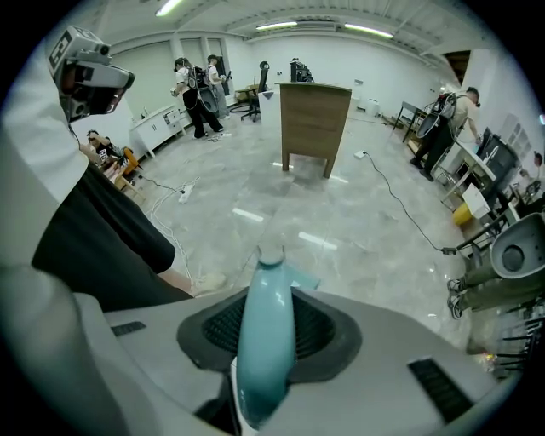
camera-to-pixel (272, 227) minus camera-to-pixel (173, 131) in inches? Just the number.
-44.1

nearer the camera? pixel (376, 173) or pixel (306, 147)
pixel (306, 147)

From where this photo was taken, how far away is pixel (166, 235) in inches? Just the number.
36.0

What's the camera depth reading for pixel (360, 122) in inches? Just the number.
85.0

